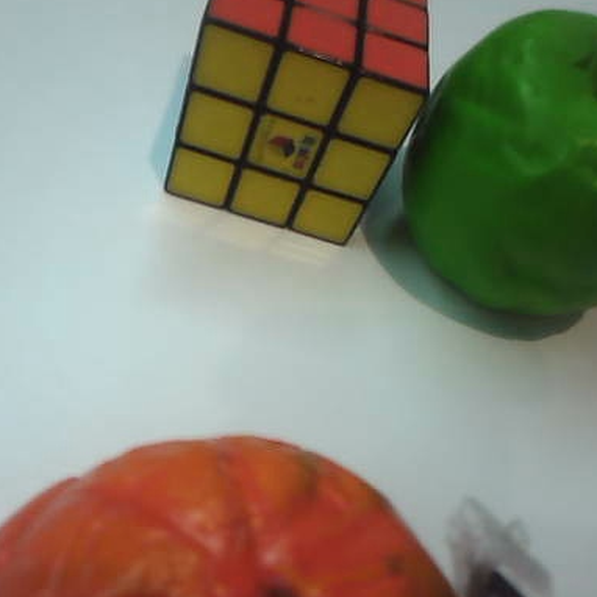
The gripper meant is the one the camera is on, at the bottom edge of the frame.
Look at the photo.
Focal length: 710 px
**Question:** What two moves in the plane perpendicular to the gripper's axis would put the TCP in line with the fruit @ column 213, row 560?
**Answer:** The move is 0.004 m right and 0.008 m up.

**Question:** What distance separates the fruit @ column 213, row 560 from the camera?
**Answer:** Estimated at 0.088 m.

